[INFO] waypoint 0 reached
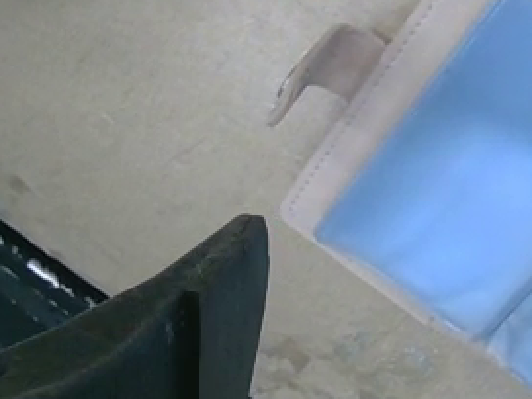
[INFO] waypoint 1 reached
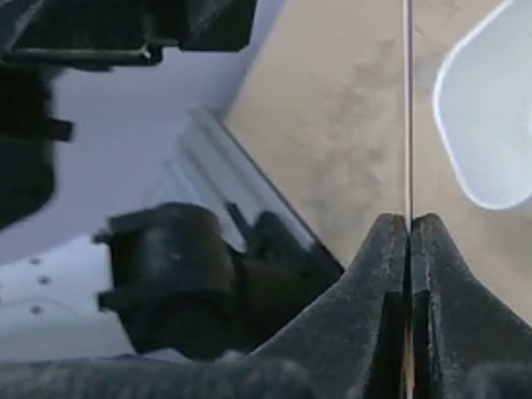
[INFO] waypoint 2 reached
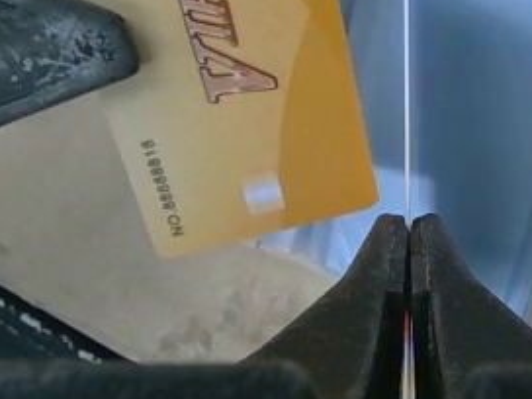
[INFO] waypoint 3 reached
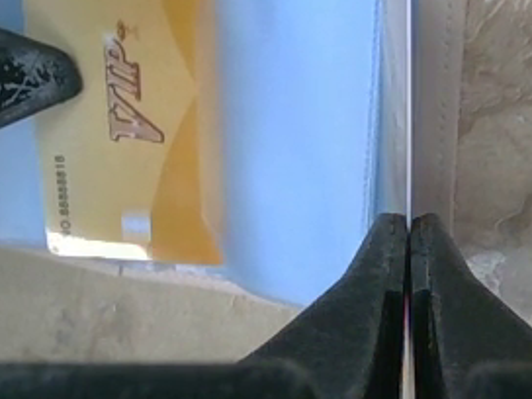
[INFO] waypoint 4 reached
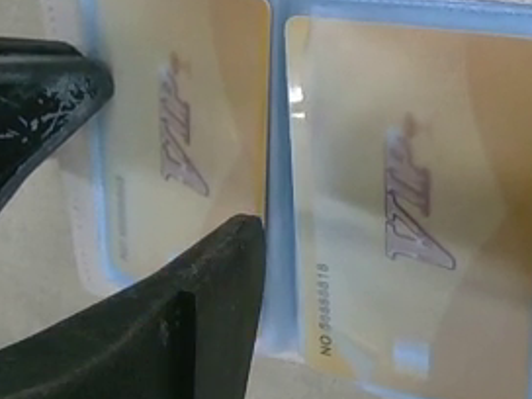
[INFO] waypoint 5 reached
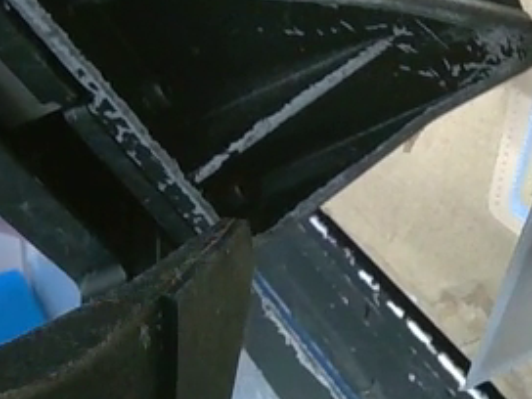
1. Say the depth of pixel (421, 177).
approximately 10 inches
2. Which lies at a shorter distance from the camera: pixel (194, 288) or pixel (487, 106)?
pixel (194, 288)
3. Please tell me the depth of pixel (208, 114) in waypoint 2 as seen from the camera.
approximately 7 inches
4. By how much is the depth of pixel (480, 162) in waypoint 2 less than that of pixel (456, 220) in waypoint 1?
11 inches
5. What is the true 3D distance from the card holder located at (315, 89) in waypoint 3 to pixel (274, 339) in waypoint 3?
approximately 4 inches
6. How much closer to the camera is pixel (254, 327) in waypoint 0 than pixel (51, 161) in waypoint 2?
7 inches
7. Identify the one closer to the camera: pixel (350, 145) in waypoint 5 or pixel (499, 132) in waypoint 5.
pixel (350, 145) in waypoint 5
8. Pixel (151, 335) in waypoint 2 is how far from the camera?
approximately 12 inches
